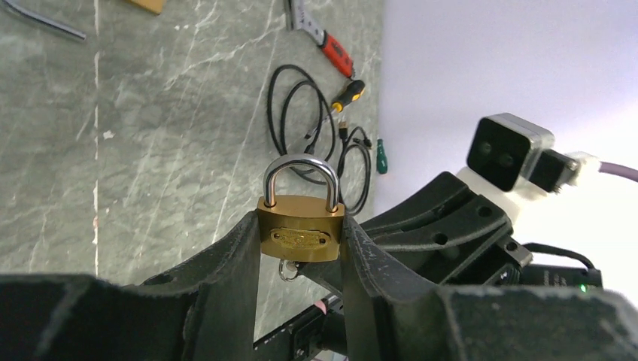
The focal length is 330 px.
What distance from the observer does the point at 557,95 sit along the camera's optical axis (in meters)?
0.623

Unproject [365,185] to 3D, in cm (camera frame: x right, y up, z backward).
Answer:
(10.2, -0.6, -70.7)

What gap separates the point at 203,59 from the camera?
0.330 meters

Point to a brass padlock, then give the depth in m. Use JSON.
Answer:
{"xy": [301, 228], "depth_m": 0.135}

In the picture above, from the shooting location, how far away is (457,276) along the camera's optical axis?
0.198m

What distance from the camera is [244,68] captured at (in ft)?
1.243

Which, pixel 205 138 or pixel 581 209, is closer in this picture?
pixel 205 138

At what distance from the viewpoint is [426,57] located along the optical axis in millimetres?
751

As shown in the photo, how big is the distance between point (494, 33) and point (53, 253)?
80.5cm

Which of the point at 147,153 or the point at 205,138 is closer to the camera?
the point at 147,153

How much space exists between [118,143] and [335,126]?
370mm

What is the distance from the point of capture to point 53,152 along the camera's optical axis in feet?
0.742

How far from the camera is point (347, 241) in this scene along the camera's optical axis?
110 millimetres

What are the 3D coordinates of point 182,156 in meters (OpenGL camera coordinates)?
(-0.133, 0.025, -0.317)

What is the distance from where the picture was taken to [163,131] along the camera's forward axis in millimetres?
297

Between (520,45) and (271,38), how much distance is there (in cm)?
53.5

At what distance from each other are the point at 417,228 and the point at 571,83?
62.9cm

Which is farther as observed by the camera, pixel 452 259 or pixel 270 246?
pixel 452 259
